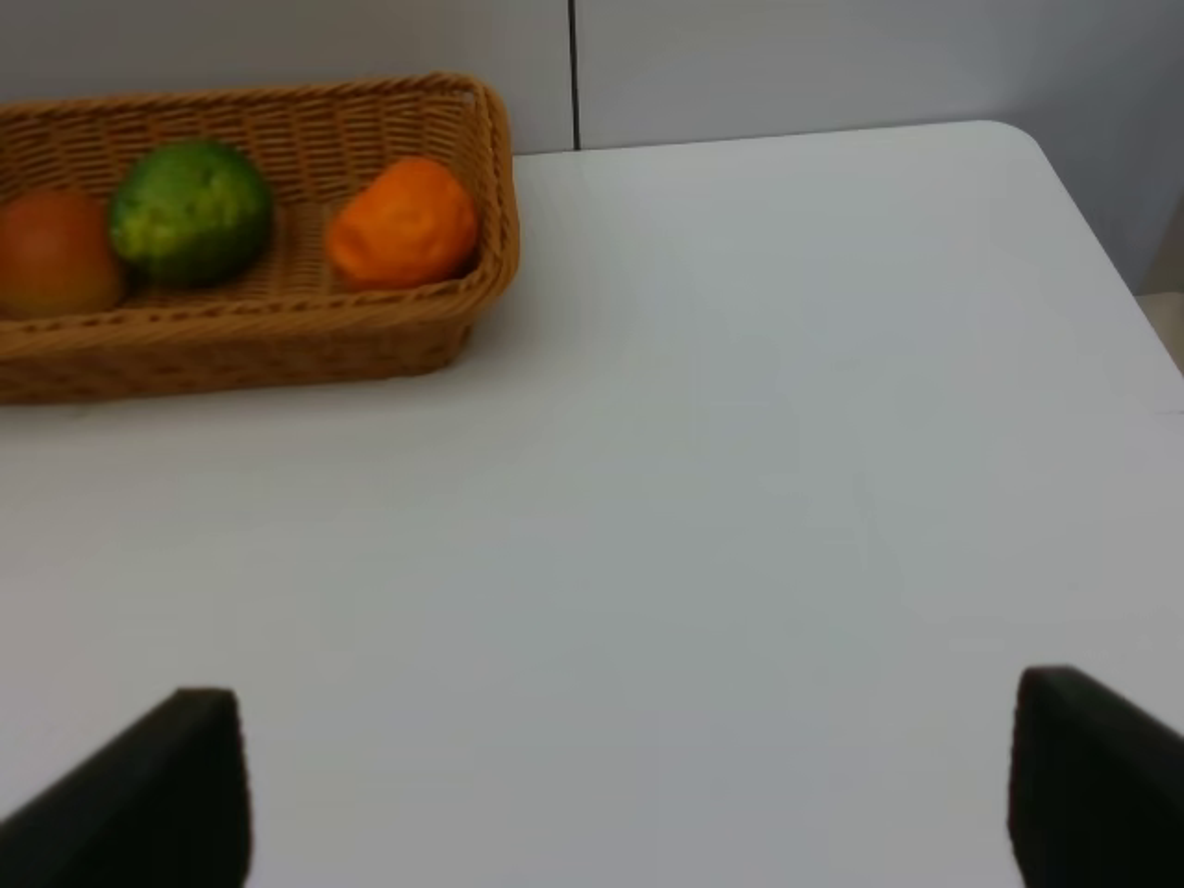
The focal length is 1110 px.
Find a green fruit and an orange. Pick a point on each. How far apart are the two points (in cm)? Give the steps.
Green fruit: pixel (191, 208), depth ≈ 55.2 cm
Orange: pixel (404, 235), depth ≈ 51.4 cm
Gap in the image plane ≈ 11.2 cm
Depth gap = 55.2 - 51.4 = 3.8 cm
Total distance = √(gap in the image plane² + depth gap²) = √(11.2² + 3.8²) = 11.8 cm
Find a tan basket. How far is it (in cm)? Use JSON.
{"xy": [285, 324], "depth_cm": 48.5}
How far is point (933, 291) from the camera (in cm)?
59.5
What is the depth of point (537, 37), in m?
0.643
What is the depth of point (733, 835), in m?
0.389
